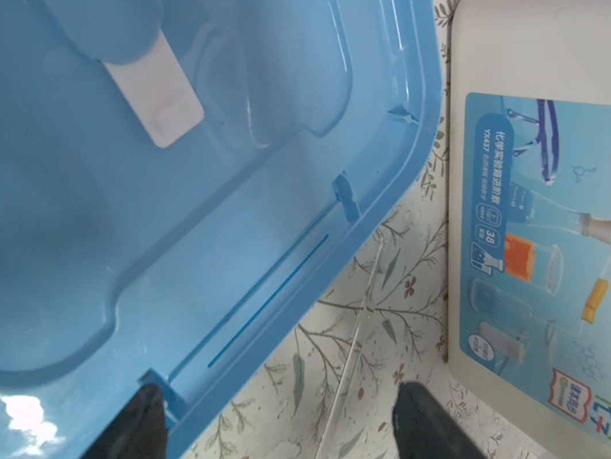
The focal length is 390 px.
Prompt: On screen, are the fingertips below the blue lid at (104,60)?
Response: Yes.

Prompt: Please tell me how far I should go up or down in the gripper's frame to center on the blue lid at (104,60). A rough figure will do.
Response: It's 7 cm up.

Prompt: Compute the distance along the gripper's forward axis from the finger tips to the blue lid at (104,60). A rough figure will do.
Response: Something like 5 cm.

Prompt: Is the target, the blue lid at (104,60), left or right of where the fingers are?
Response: Going by the photo, left.

